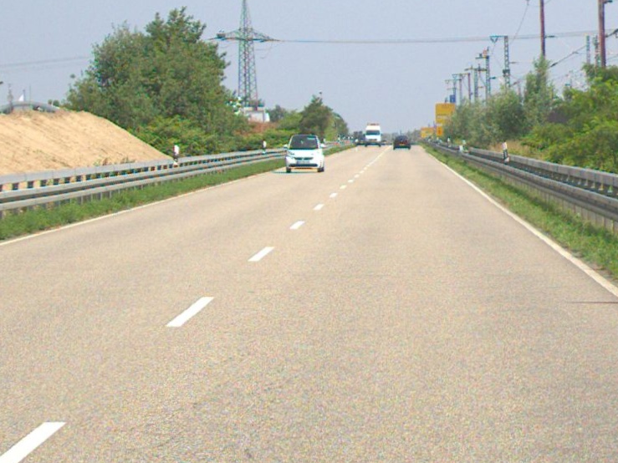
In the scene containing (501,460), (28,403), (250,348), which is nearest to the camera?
(501,460)

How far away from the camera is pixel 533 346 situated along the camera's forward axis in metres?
20.5

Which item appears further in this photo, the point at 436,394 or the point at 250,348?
the point at 250,348

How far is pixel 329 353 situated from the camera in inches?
774

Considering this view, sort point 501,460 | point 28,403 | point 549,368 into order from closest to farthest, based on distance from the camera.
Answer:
point 501,460
point 28,403
point 549,368

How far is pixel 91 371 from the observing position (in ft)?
59.6

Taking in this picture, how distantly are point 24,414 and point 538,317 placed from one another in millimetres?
8898

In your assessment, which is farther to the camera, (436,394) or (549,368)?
(549,368)

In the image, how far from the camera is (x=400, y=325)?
2256 cm

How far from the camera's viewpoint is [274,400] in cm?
1624

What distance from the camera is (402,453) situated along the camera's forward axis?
1369 cm

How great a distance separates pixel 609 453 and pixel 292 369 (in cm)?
488

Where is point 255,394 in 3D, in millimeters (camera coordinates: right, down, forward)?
(-312, 937, 16708)

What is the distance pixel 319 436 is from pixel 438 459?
1.16 m

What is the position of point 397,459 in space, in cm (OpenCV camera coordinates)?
(42, 106, 1347)

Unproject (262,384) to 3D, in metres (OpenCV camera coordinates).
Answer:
(-0.28, 0.91, 17.37)

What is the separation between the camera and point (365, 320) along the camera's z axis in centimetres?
2302

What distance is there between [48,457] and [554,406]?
11.8 feet

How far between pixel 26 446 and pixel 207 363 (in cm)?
499

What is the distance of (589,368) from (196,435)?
15.2ft

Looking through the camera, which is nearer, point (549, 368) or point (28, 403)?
point (28, 403)

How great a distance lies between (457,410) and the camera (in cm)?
1575

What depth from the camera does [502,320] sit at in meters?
23.1
